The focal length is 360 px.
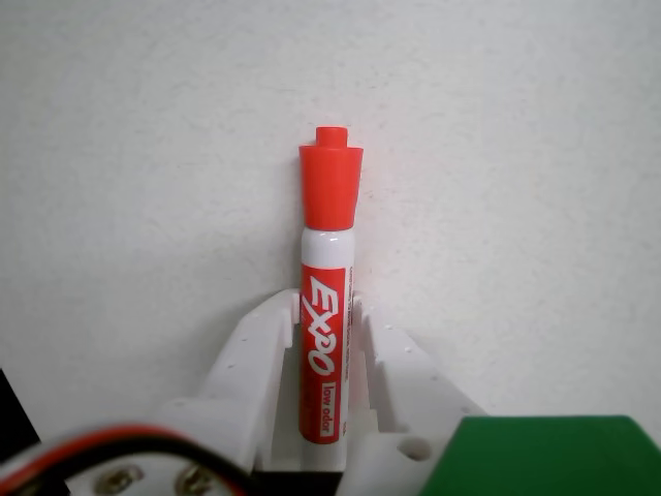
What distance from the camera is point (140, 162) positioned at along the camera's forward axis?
0.463ft

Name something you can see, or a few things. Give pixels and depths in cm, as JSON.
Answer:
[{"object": "red marker", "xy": [327, 300], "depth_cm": 13.3}]

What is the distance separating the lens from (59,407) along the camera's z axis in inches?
6.61

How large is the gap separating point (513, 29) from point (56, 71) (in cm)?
16.8

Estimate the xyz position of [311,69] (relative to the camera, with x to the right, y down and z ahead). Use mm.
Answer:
(-6, -66, 130)

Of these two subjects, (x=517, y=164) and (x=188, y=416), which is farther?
(x=517, y=164)

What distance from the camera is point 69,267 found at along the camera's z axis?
0.151 metres

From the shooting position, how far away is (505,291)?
0.152 meters

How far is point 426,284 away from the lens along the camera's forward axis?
0.153m

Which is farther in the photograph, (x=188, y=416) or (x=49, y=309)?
(x=49, y=309)

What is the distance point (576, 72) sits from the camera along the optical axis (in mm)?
129

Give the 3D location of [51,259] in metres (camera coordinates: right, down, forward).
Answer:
(-0.117, 0.003, 0.151)

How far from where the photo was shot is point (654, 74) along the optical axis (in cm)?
12.8

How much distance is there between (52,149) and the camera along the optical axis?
141mm

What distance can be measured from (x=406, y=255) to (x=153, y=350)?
0.120 m

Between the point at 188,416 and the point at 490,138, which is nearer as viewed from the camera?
the point at 188,416

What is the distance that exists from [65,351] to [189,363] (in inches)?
2.18
